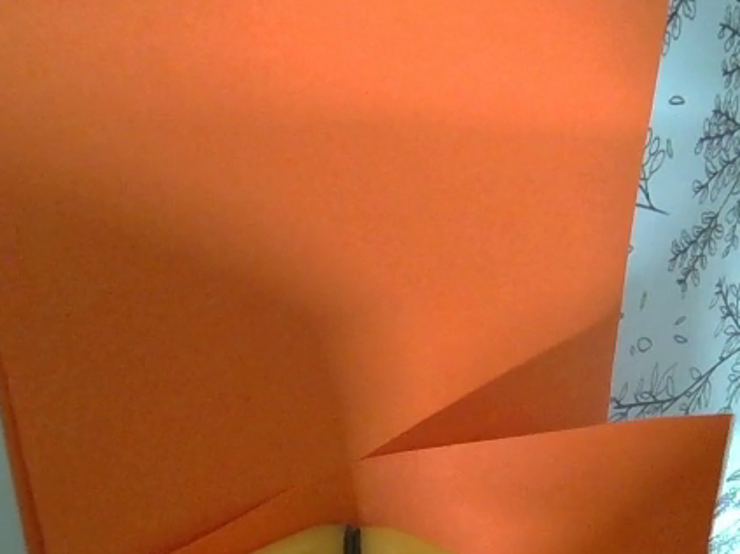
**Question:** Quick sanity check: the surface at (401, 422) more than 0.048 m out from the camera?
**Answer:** yes

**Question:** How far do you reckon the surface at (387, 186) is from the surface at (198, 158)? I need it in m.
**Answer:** roughly 0.025 m

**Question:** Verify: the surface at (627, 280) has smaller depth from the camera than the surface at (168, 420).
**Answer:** no

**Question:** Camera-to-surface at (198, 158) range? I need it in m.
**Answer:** roughly 0.068 m

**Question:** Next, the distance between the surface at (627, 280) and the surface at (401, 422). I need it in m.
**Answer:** roughly 0.055 m

